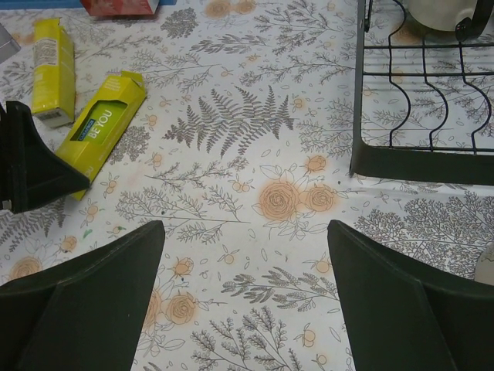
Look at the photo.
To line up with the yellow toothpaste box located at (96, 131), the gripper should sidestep left.
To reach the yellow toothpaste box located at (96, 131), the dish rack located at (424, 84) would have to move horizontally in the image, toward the left.
